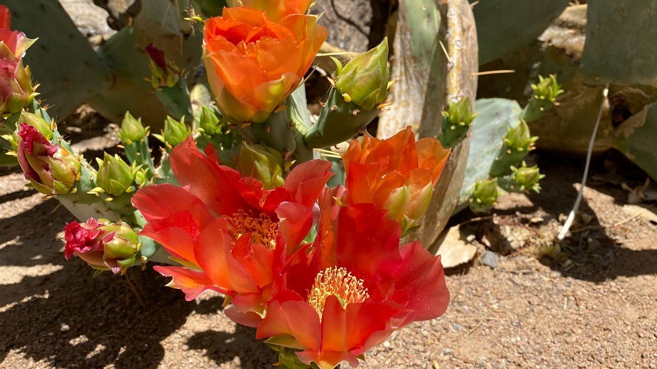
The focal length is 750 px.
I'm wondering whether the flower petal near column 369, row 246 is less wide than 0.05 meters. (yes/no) Yes.
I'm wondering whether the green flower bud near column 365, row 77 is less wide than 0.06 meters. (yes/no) Yes.
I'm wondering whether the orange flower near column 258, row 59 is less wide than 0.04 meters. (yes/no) No.
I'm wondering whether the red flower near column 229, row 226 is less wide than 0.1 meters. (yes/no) Yes.
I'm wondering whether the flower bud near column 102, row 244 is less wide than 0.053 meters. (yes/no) Yes.
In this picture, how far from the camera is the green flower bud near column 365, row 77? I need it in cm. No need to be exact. 34
